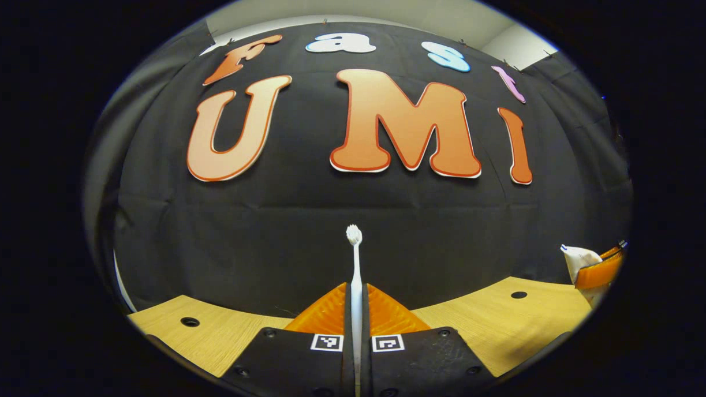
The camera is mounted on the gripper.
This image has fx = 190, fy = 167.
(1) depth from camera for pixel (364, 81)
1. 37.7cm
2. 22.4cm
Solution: 1.
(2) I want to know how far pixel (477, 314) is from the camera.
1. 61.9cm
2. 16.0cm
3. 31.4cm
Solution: 3.
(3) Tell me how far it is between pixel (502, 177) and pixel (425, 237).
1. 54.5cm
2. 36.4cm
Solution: 2.
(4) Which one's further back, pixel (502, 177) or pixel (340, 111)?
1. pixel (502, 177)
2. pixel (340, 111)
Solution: 1.
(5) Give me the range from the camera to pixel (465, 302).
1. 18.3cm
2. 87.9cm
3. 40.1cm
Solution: 3.
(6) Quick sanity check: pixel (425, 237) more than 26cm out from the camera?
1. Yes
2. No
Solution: 1.
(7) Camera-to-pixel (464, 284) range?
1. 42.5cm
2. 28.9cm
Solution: 1.
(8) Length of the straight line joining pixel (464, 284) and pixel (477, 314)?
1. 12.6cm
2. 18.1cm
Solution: 1.
